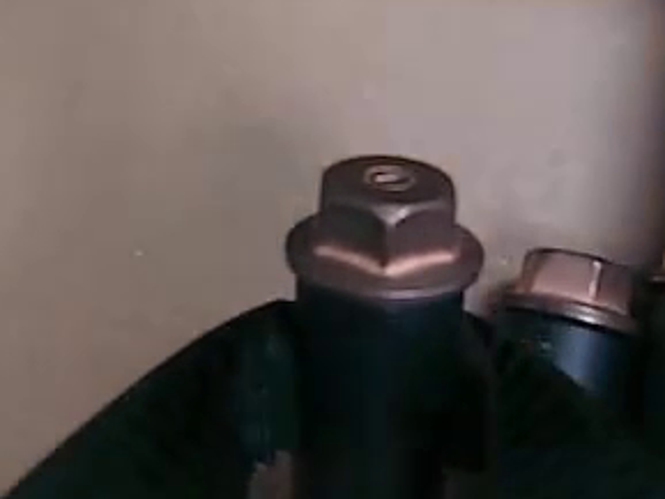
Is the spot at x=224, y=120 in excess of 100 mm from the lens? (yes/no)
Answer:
Yes.
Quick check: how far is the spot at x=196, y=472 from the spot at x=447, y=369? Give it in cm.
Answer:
Around 3.7 cm.
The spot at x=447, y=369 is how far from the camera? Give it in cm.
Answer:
Around 12.8 cm.
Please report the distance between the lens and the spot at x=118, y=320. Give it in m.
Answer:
Around 0.178 m.
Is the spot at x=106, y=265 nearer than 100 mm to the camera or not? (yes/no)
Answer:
No.
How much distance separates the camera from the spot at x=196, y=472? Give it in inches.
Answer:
Around 4.1 in.
